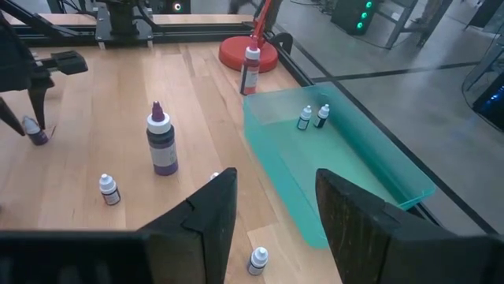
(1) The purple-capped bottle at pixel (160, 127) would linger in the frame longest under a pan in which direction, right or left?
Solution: left
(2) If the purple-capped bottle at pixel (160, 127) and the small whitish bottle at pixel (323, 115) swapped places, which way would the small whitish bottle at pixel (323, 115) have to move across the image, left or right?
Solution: left
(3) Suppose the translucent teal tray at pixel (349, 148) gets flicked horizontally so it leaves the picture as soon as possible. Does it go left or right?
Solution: right
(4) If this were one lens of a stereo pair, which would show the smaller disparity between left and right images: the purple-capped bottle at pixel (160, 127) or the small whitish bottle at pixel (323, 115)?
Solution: the small whitish bottle
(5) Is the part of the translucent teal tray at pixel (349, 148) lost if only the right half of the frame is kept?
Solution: no
